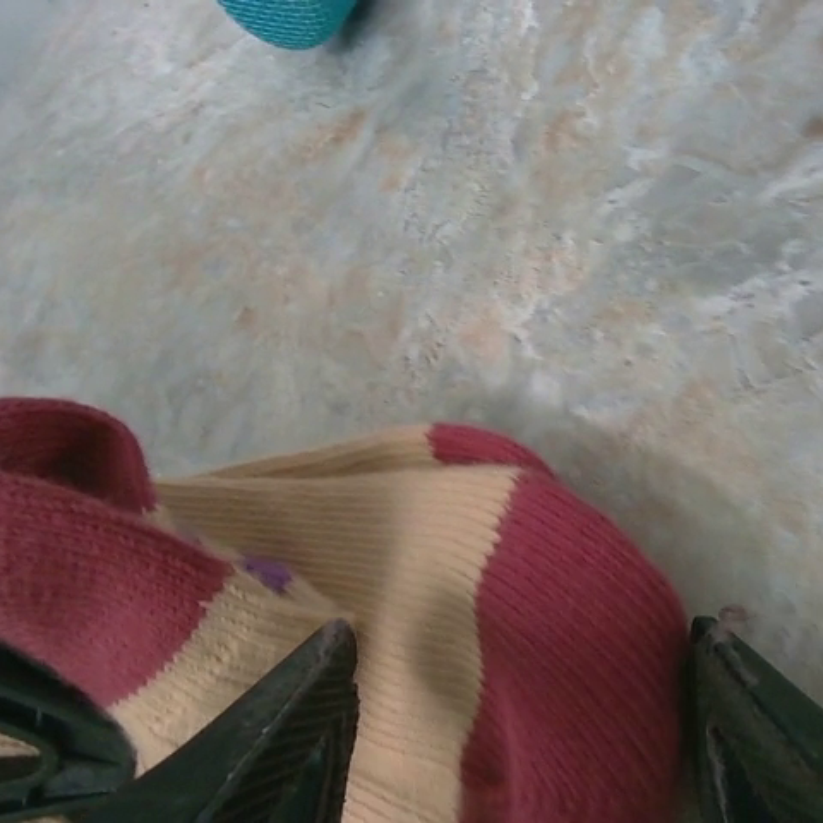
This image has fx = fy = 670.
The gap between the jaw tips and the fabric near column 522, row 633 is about 0.005 meters.
